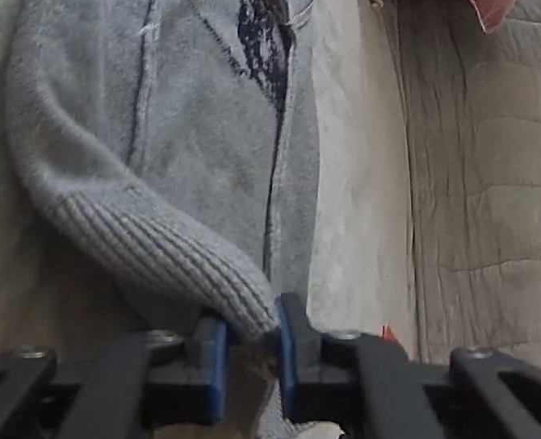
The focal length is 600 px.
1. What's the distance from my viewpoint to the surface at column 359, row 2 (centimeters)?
About 93.6 cm.
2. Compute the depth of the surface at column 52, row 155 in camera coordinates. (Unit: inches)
About 6.1 in.
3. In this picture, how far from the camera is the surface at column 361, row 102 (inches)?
About 31.4 in.
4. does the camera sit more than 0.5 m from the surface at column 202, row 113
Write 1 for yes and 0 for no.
0
